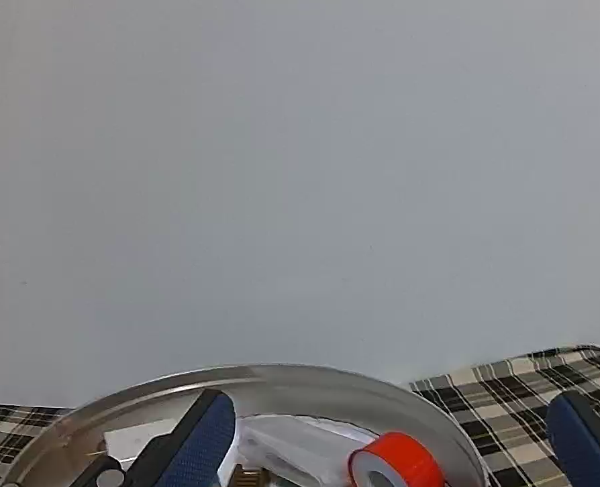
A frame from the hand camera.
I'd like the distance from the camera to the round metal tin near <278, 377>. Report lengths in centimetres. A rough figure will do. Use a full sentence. Measured from the camera, the round metal tin near <278, 377> is 31 centimetres away.
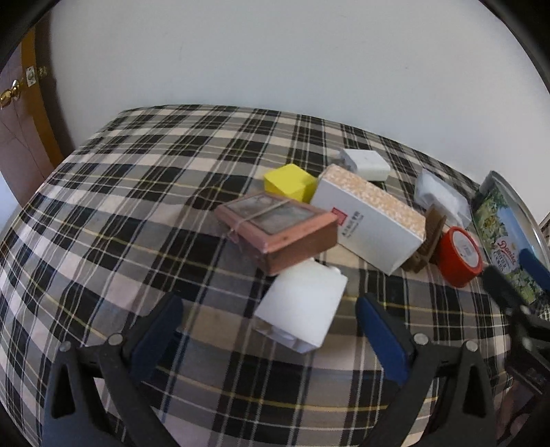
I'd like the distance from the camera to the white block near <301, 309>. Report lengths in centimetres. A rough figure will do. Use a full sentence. Measured from the camera, the white block near <301, 309> is 8 centimetres away.
